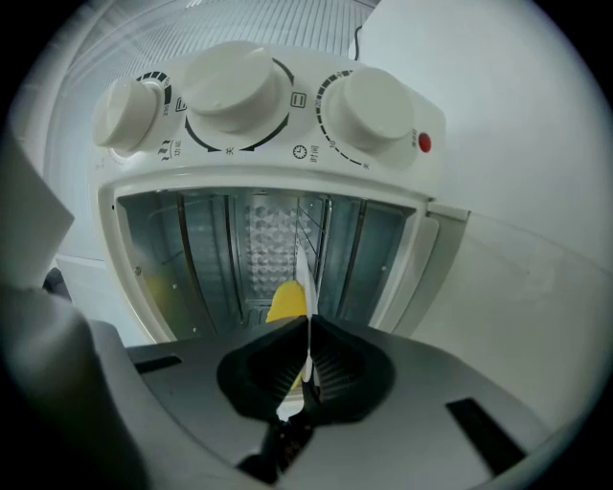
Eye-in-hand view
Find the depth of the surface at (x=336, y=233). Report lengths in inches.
Approximately 11.0 inches.

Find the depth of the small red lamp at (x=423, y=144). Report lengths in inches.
Approximately 2.5 inches.

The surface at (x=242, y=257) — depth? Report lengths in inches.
Approximately 13.6 inches.

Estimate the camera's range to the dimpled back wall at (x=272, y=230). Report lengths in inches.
Approximately 13.0 inches.

